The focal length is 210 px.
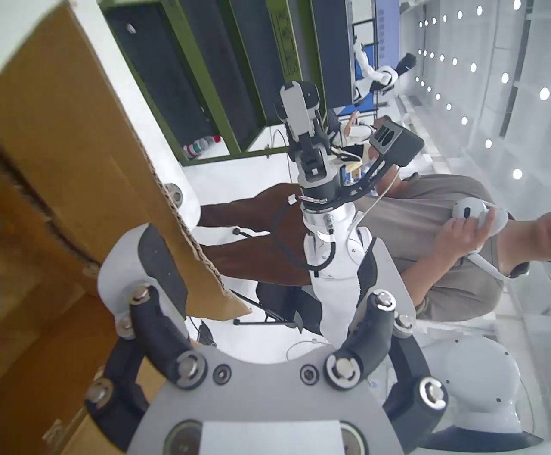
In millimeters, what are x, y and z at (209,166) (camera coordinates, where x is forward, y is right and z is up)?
(1391, -398, 425)

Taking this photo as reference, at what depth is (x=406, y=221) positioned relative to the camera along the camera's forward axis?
0.581 metres

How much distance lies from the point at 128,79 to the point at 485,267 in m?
0.926

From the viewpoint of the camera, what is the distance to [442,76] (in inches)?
159.90

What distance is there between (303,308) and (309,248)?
103.8 cm

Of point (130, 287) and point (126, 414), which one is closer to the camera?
point (126, 414)

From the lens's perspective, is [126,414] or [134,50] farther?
[134,50]

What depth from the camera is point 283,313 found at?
4.322 ft

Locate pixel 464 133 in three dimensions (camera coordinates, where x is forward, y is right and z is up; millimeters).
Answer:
(3653, 3769, 1831)

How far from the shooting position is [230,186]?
159.2cm

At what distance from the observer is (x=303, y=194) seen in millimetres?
295

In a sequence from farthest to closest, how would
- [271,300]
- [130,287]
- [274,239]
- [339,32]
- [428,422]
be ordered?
[271,300]
[339,32]
[274,239]
[130,287]
[428,422]

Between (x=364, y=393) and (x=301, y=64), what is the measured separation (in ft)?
3.573

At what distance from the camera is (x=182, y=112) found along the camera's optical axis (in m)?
1.031

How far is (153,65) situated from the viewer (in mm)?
866

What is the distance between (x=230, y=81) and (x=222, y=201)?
0.796 m

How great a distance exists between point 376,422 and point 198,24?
3.407 ft

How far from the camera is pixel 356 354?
0.211 ft

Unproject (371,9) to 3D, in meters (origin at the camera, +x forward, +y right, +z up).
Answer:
(3.264, 1.819, 3.868)

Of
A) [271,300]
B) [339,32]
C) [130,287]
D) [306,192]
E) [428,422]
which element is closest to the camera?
[428,422]

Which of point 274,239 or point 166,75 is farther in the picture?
point 166,75

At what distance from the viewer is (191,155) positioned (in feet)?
3.520

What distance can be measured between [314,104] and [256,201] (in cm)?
57.8
